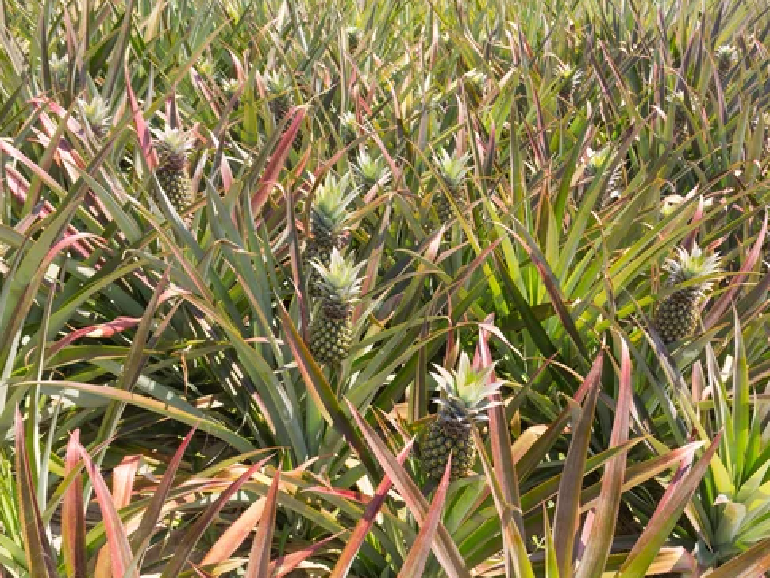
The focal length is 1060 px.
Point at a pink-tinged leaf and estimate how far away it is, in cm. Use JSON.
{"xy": [605, 499], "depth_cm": 181.9}
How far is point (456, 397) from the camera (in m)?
1.870
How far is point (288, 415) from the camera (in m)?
2.181
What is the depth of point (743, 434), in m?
2.139
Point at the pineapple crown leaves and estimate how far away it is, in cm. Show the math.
Location: (465, 389)
Edges: (434, 377), (492, 397)
Span in the image = sqrt((492 - 434)**2 + (397 - 377)**2) = 61 px
Physical span ~ 11.1 cm
Distance = focal length * physical span / span in the image = 1060 * 11.1 / 61 = 192.9 cm
